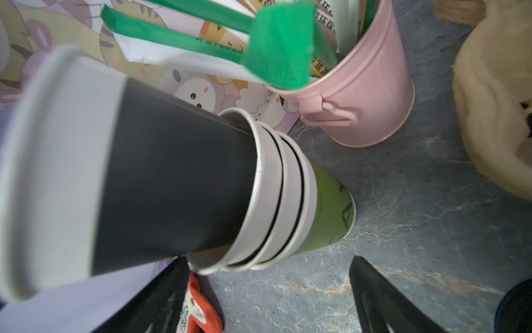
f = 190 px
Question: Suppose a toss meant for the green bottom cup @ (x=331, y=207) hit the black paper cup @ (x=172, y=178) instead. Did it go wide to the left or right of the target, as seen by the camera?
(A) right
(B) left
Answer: (B) left

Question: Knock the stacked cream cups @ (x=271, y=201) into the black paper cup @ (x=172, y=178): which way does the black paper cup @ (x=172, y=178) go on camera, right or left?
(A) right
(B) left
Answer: (B) left

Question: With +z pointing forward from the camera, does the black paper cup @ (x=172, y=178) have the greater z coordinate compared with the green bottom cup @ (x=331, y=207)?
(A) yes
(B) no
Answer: (B) no

